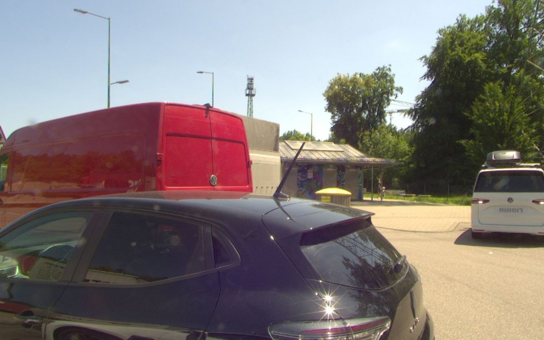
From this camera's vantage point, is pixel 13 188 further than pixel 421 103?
No

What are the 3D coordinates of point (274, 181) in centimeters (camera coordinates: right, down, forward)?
(6, 25, 937)

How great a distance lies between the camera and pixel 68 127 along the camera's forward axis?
6.26m

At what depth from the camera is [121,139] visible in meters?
5.39

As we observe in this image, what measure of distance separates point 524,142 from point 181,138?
33.8 meters

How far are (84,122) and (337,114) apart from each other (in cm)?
6437

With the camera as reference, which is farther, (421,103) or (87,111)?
(421,103)

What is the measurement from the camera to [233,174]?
590cm

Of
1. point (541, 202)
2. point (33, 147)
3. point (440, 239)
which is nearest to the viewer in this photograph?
point (33, 147)

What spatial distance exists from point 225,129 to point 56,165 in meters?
2.77

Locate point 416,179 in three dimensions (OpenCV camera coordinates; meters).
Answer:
(20.76, 1.23, 57.58)

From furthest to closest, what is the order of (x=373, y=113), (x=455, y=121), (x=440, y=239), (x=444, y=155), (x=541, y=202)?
(x=373, y=113)
(x=444, y=155)
(x=455, y=121)
(x=440, y=239)
(x=541, y=202)

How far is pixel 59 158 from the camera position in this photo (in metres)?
6.35

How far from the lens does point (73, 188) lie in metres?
5.94

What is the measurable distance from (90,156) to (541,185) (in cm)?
983

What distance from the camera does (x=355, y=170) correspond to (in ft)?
99.1

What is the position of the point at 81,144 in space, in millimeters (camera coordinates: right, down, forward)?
(-2769, -352, 5956)

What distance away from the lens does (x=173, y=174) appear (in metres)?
5.06

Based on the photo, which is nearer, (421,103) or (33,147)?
(33,147)

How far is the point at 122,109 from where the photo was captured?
5480mm

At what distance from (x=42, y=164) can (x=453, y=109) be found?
54060 millimetres

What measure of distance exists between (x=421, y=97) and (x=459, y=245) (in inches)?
1968

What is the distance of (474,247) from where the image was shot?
941cm
